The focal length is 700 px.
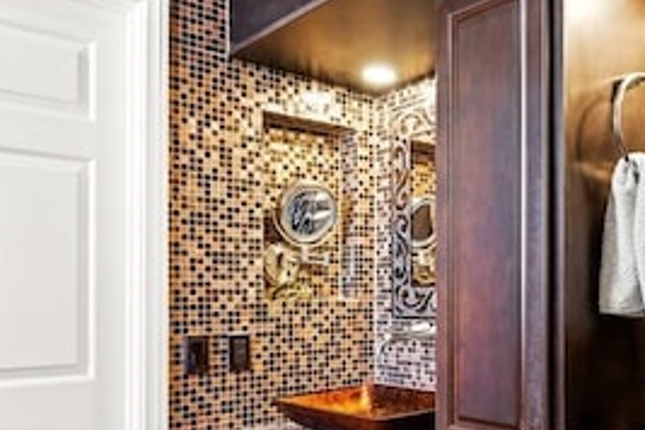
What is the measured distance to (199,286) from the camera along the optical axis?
2359mm

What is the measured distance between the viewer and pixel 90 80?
2325mm

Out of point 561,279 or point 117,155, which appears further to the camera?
point 117,155

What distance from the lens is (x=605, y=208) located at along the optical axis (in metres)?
1.55

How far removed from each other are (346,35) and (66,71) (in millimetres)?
801

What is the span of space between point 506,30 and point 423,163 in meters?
0.91

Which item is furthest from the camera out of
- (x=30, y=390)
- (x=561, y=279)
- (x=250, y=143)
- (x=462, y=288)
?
(x=250, y=143)

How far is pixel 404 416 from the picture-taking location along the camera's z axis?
1887 millimetres

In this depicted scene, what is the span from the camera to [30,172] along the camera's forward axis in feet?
7.24

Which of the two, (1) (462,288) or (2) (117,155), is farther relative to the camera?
(2) (117,155)

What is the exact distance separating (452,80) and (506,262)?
1.66 feet

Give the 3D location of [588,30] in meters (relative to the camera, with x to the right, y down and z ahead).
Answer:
(0.60, -0.42, 1.56)

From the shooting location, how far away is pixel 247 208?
8.17 feet

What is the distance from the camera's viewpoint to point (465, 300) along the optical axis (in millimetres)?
1714

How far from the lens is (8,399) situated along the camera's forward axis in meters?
2.10

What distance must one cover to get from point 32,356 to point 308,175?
3.52ft

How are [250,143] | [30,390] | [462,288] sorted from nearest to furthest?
[462,288] < [30,390] < [250,143]

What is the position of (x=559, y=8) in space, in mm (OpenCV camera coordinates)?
(524, -453, 1531)

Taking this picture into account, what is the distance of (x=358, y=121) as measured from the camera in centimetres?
279

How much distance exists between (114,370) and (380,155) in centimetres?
121

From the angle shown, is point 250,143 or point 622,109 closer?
point 622,109

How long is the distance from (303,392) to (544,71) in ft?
4.86

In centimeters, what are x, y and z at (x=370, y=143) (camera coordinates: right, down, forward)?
(21, -27, 279)
